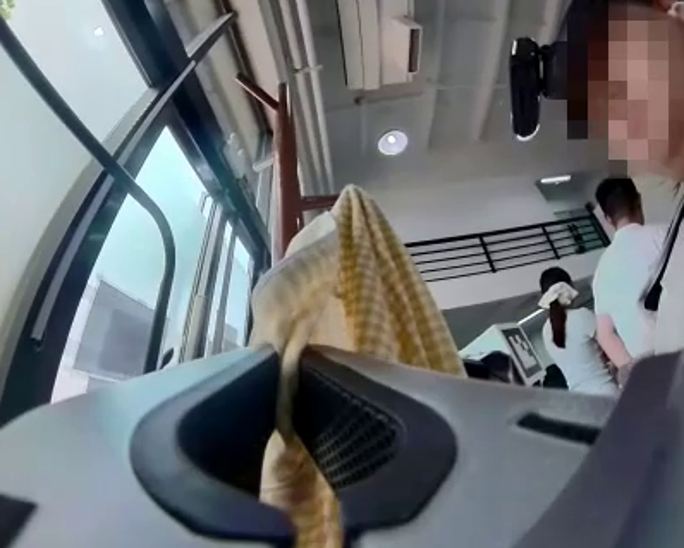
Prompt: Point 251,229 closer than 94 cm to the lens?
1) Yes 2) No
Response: 2

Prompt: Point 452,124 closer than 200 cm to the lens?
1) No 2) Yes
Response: 1

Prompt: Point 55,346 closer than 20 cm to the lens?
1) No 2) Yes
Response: 1

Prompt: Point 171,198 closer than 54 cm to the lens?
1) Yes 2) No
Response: 2

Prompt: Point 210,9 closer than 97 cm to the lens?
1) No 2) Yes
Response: 1

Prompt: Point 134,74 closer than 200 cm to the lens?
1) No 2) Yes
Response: 2

